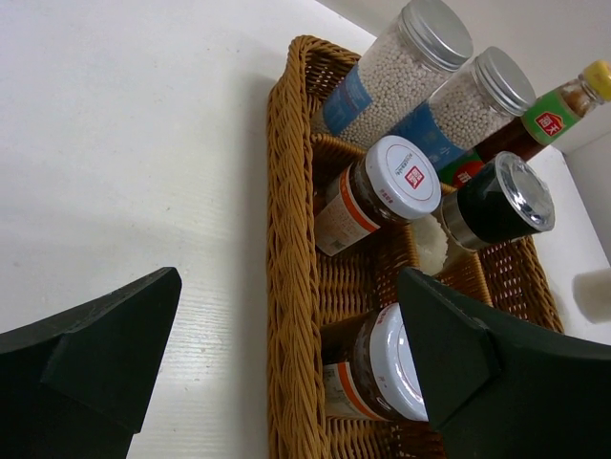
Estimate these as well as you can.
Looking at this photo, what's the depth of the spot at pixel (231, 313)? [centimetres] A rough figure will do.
I'd say 26 centimetres.

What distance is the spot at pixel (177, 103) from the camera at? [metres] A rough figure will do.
I'd say 0.31 metres.

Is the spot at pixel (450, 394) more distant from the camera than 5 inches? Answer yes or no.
No.

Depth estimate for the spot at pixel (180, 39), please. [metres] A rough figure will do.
0.34 metres or so.

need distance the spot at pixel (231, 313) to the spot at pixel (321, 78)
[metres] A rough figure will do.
It's about 0.25 metres.

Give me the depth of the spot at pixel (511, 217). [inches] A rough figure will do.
Depth: 10 inches.

